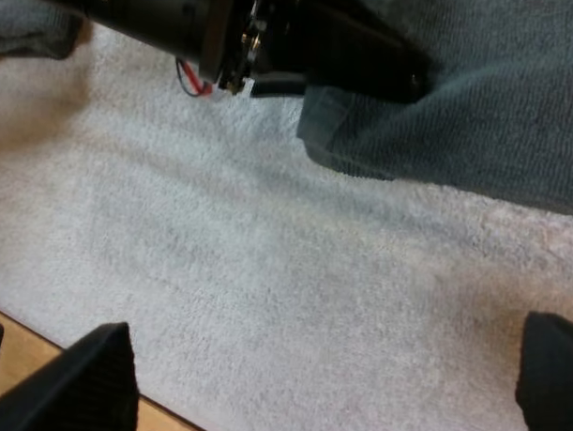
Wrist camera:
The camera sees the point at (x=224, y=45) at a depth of 22.3 cm.
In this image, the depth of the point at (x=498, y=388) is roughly 26.7 cm.
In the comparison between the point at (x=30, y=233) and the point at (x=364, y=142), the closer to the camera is the point at (x=364, y=142).
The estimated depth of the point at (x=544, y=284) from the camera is 26.2 cm.
